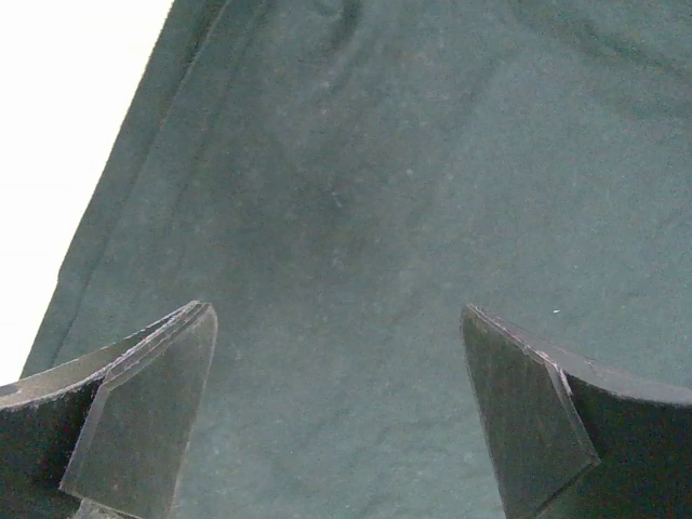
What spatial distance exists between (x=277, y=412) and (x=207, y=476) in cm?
4.8

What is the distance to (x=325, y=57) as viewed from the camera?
0.633ft

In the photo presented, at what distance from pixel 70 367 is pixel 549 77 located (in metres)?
0.251

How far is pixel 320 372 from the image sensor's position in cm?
22.3

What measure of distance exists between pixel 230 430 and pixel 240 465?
21mm

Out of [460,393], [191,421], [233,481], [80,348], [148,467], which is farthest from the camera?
[460,393]

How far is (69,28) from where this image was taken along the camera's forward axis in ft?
0.533

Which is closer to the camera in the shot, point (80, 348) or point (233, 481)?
point (80, 348)

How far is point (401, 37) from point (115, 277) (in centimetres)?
17.2

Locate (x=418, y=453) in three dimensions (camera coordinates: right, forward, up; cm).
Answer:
(4.3, 25.2, -11.4)

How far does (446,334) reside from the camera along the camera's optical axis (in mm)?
241

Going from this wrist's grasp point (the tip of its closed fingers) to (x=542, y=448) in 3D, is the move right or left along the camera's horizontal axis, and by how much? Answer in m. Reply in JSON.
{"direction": "right", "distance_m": 0.046}

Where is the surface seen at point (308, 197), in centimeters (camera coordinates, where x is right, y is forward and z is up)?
(-1.8, 20.3, 3.1)

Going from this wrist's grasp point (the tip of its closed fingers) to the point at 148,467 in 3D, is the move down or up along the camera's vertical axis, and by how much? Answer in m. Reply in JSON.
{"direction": "down", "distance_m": 0.030}

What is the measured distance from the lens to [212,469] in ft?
0.706

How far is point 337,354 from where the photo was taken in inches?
8.80

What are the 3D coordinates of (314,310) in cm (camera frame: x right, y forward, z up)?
(-1.7, 21.5, -2.5)

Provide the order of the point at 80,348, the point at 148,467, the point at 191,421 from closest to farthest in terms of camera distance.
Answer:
1. the point at 148,467
2. the point at 191,421
3. the point at 80,348

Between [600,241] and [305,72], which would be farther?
[600,241]

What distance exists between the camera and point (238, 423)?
8.45 inches

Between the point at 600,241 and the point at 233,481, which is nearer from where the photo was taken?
the point at 233,481

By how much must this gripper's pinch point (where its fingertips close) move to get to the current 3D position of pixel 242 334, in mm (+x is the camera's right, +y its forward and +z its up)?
(-47, 57, -17)

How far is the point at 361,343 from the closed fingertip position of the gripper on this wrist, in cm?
8.2

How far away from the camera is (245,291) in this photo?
0.203 metres

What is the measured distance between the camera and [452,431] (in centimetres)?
25.6

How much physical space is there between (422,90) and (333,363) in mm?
146

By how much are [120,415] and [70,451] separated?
0.016 meters
